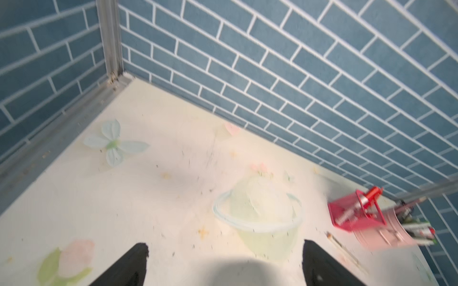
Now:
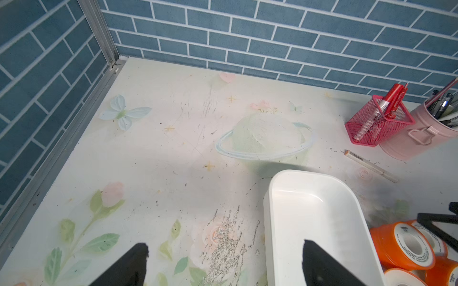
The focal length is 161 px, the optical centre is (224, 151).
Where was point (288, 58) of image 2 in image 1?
[288, 129]
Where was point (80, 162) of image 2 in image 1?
[41, 202]
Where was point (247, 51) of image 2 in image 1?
[255, 112]
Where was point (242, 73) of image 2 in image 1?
[245, 127]
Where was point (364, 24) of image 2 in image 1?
[354, 126]
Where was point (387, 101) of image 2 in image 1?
[367, 199]
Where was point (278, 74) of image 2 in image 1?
[276, 137]
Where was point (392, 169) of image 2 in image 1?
[362, 258]
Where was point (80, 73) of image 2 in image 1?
[72, 80]
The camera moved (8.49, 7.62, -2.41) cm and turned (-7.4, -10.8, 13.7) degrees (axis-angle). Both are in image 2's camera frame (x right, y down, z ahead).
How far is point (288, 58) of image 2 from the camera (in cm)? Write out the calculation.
Match in image 1: (288, 129)
Lens distortion: small, but non-square pixels can throw off triangulation
Depth ~ 51.3 cm
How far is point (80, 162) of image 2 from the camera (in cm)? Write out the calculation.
Match in image 1: (41, 202)
Lens distortion: small, but non-square pixels can throw off triangulation
Depth ~ 33.4 cm
